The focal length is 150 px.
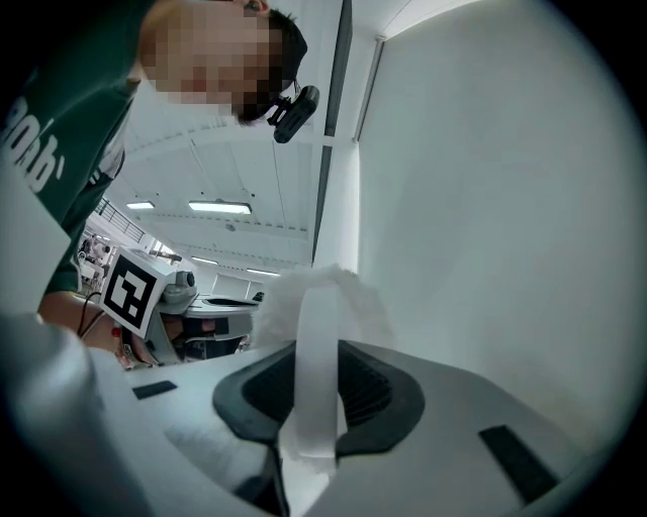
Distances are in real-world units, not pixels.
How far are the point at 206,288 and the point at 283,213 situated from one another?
621.5 cm

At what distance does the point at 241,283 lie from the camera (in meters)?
6.432

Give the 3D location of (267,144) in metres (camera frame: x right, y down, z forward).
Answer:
(-0.618, -1.290, 1.414)

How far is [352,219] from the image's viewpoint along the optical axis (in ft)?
2.305

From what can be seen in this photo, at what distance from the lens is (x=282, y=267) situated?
4.617m

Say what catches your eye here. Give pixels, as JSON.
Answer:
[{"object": "handle", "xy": [316, 364]}]

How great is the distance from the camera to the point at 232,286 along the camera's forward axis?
249.52 inches

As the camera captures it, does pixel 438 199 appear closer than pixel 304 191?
Yes

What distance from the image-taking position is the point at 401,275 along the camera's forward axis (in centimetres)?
25.4

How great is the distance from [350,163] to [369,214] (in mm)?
632

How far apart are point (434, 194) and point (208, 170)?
264.6cm

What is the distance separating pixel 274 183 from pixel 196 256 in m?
5.057

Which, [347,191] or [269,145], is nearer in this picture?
[347,191]

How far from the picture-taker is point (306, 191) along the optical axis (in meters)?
2.011

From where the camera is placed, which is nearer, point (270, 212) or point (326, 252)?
point (326, 252)

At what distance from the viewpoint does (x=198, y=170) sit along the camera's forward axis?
1.684 m

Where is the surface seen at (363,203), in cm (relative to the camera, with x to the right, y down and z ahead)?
(17.8, -24.7, 63.2)

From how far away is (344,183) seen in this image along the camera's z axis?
82.8 centimetres
